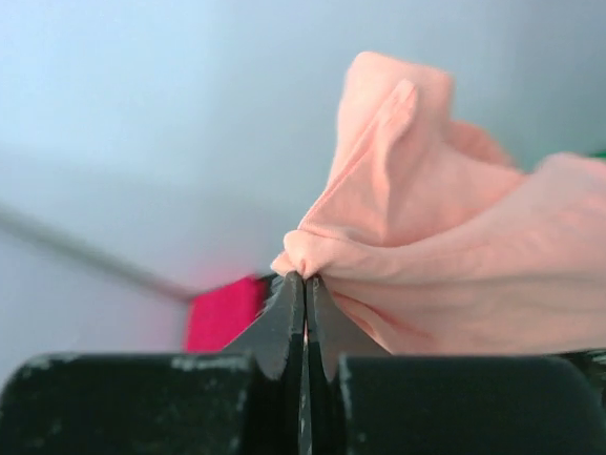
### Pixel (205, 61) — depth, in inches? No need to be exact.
20in, roughly.

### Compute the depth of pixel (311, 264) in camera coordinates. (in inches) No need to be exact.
That's 6in.

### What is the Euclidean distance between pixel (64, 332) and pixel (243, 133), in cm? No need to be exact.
Approximately 57cm.

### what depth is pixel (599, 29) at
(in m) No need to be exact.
Estimated at 0.43m.

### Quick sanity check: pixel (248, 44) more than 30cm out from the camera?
Yep.

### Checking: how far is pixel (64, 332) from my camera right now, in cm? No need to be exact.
Maybe 83cm.

